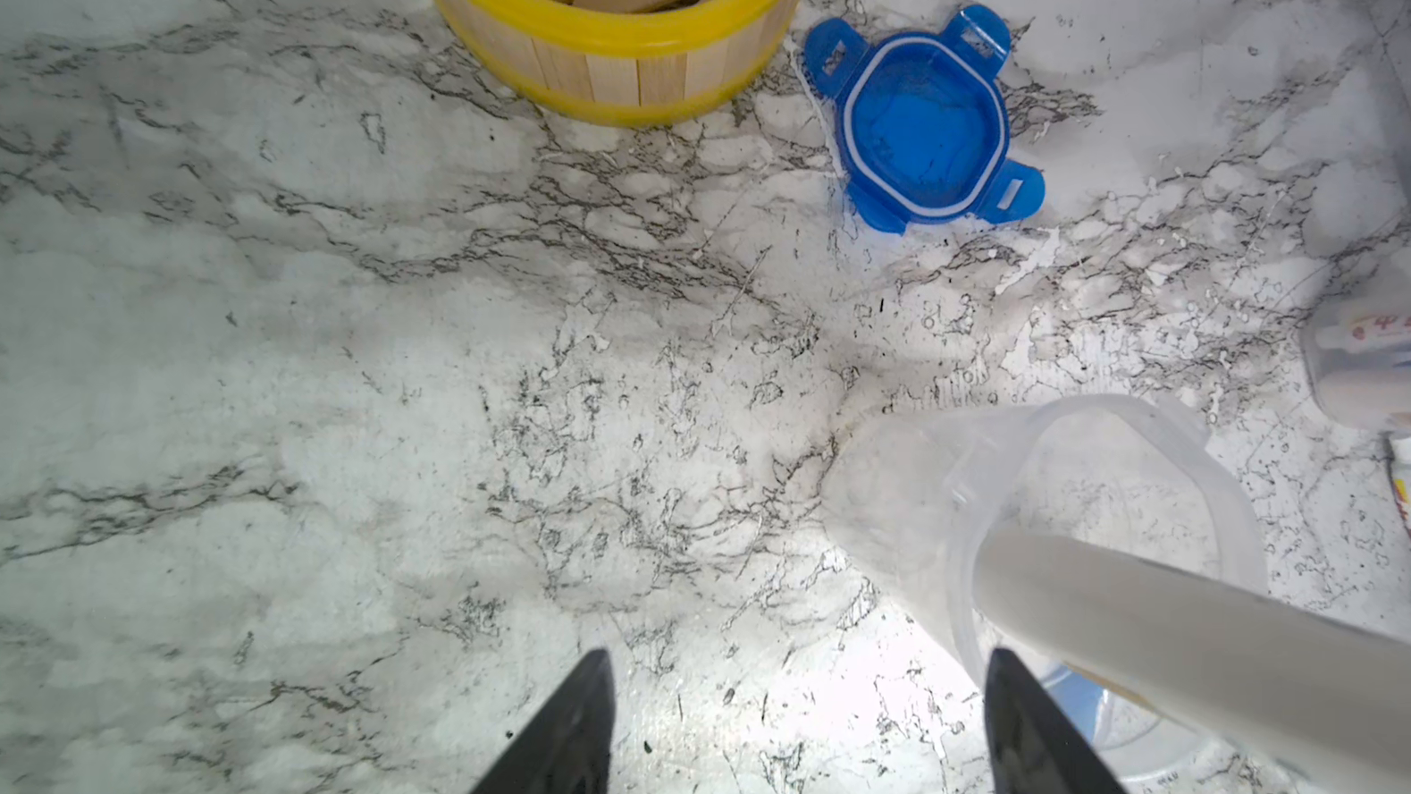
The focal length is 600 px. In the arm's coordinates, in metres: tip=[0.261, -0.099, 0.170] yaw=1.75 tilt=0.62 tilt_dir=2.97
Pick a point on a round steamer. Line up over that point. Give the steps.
Round steamer: at (595, 45)
Going straight down, the gripper lands at: (696, 515)
Gap right in the picture ≈ -0.039 m
Gap up in the picture ≈ 0.152 m
Picture right, in the arm's axes = (cos(yaw), sin(yaw)) = (cos(1.75), sin(1.75)) = (-0.178, 0.984)
Picture up, in the arm's axes = (-sin(yaw), cos(yaw)) = (-0.984, -0.178)
Move = gap right * picture right + gap up * picture up = -0.039 * (-0.178, 0.984) + 0.152 * (-0.984, -0.178) = (-0.143, -0.065) m
New position = tip + move = (0.261, -0.099) + (-0.143, -0.065) = (0.118, -0.164) m
Length of the move = sqrt((-0.143)^2 + (-0.065)^2) = 0.157 m
Lined up before moving (within 0.02 m)? 0.157 >= 0.02, so no
